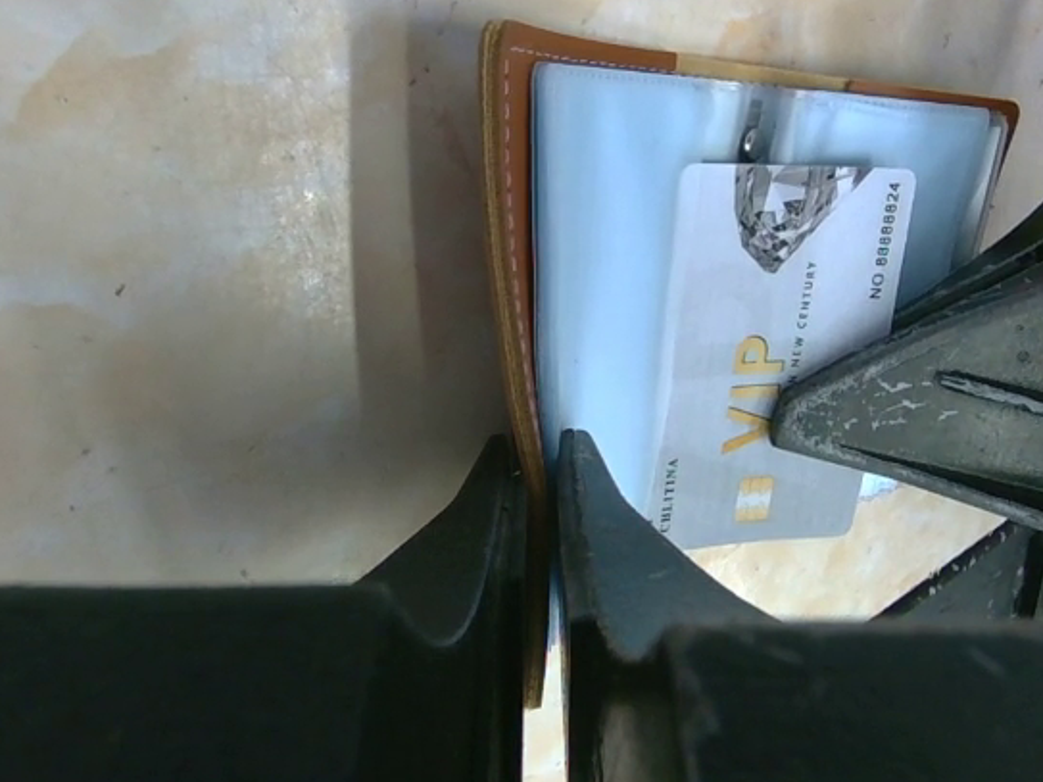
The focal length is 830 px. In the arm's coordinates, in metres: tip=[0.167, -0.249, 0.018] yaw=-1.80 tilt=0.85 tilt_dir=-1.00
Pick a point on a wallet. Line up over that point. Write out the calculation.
Wallet: at (604, 112)
Going straight down, the gripper lands at: (515, 438)
Offset right in the picture: about 0.007 m
Offset up in the picture: about 0.058 m
Picture right, in the arm's axes = (cos(yaw), sin(yaw)) = (cos(-1.80), sin(-1.80)) = (-0.227, -0.974)
Picture up, in the arm's axes = (-sin(yaw), cos(yaw)) = (0.974, -0.227)
Move = offset right * picture right + offset up * picture up = 0.007 * (-0.227, -0.974) + 0.058 * (0.974, -0.227) = (0.055, -0.020) m
Target = tip + move = (0.167, -0.249) + (0.055, -0.020) = (0.222, -0.269) m
Length of the move = sqrt(0.055^2 + (-0.020)^2) = 0.059 m
Lined up already (within 0.02 m)? 0.059 >= 0.02, so no
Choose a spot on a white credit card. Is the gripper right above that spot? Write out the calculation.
White credit card: at (790, 229)
Going straight down, the gripper lands at: (515, 438)
Offset right in the picture: about 0.055 m
Offset up in the picture: about 0.036 m
Picture right, in the arm's axes = (cos(yaw), sin(yaw)) = (cos(-1.80), sin(-1.80)) = (-0.227, -0.974)
Picture up, in the arm's axes = (-sin(yaw), cos(yaw)) = (0.974, -0.227)
Move = offset right * picture right + offset up * picture up = 0.055 * (-0.227, -0.974) + 0.036 * (0.974, -0.227) = (0.023, -0.062) m
Target = tip + move = (0.167, -0.249) + (0.023, -0.062) = (0.190, -0.311) m
Length of the move = sqrt(0.023^2 + (-0.062)^2) = 0.066 m
Lined up (within 0.02 m)? 0.066 >= 0.02, so no
